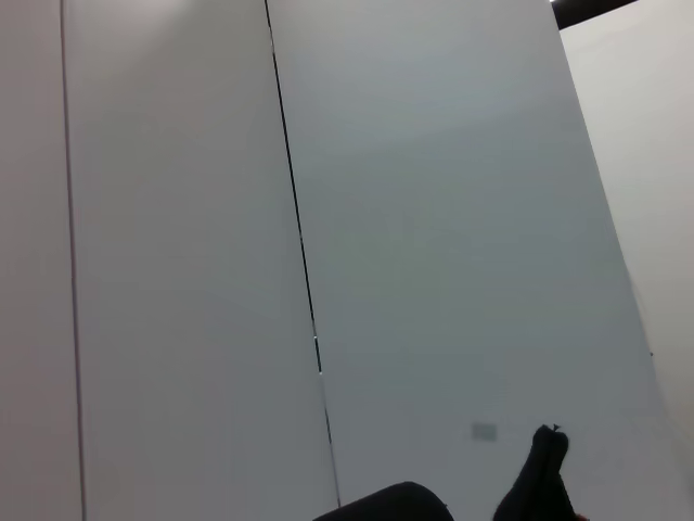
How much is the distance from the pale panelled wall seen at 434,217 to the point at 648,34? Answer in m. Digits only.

1.162

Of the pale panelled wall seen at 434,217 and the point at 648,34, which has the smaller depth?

pale panelled wall seen at 434,217

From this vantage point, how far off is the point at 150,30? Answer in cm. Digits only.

74.6

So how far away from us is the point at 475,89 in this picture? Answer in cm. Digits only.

92.1

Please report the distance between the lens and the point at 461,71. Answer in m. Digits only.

0.932

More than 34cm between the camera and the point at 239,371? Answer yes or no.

yes

